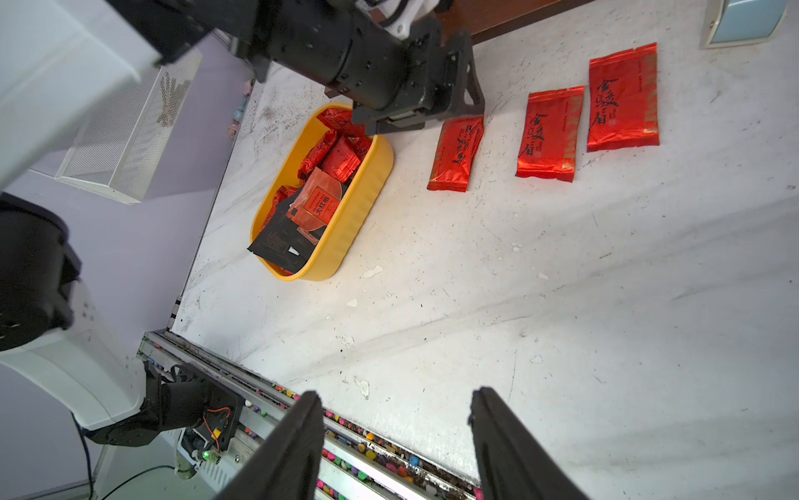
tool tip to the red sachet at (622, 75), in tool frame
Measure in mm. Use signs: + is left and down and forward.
-225, -103, 258
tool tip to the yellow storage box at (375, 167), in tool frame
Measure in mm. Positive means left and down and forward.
27, -7, 310
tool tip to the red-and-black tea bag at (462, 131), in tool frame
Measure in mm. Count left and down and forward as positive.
-82, -49, 312
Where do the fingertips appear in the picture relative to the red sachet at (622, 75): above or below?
below
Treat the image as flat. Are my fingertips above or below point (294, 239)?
below
